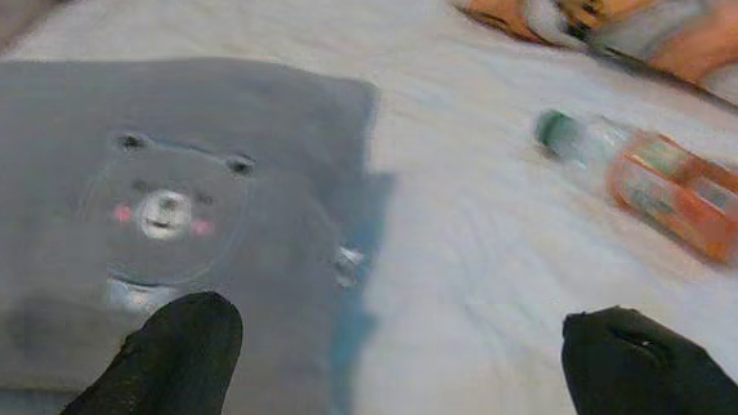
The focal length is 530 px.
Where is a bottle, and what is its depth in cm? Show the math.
Position in the image: (705, 202)
Edge pixels: (640, 216), (669, 138)
Span in pixels = √((669 − 640)² + (216 − 138)²) = 83 px
Physical span ≈ 5.6 cm
Depth = focal length × physical span / span in pixels = 530 × 5.6 / 83 = 35.8 cm
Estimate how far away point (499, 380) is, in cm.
31.7
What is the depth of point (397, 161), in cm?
49.2
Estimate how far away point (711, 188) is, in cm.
33.3
